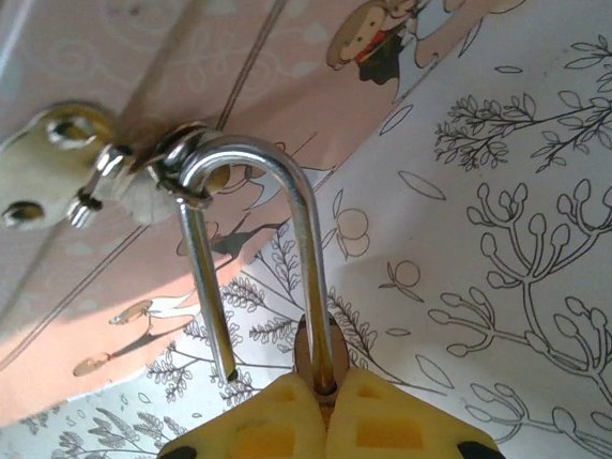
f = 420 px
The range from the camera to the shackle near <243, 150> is 72 millimeters.
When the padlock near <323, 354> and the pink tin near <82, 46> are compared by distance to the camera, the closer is the pink tin.
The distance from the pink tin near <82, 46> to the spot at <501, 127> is 84 millimeters.
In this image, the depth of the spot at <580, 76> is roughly 87 millimeters.
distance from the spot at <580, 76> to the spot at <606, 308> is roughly 50 millimeters
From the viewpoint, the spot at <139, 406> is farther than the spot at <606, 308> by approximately 83 millimeters.
